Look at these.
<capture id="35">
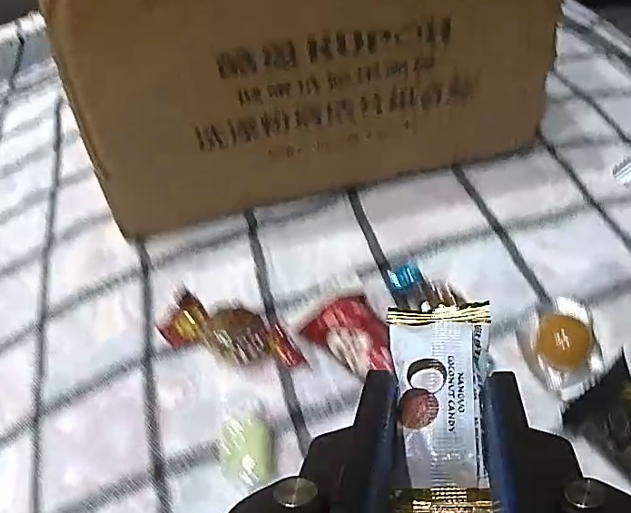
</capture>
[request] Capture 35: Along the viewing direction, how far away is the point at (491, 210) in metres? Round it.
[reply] around 0.27 metres
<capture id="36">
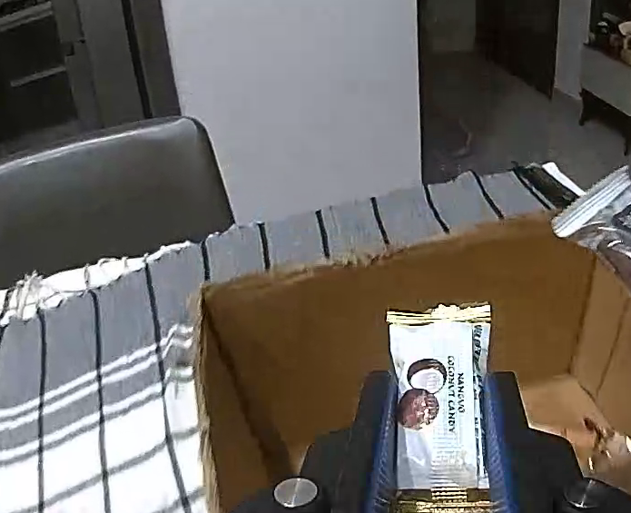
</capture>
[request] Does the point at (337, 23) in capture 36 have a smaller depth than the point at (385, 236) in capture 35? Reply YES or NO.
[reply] NO
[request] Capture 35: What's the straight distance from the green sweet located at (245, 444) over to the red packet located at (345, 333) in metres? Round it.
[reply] around 0.06 metres
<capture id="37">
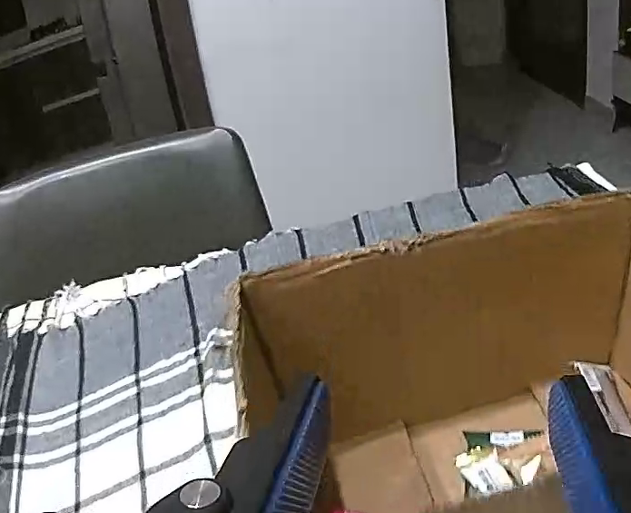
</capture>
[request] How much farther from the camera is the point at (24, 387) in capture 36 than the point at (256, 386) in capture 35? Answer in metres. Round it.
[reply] 0.23 metres
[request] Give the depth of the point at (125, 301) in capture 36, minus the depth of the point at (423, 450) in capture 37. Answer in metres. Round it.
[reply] 0.19 metres
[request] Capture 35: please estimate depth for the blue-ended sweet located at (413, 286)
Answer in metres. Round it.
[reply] around 0.23 metres
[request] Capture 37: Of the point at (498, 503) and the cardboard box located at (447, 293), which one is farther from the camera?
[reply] the cardboard box located at (447, 293)
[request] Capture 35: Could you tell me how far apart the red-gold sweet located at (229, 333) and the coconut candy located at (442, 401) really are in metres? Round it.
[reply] around 0.12 metres
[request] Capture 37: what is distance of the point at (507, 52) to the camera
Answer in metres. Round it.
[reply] around 3.24 metres
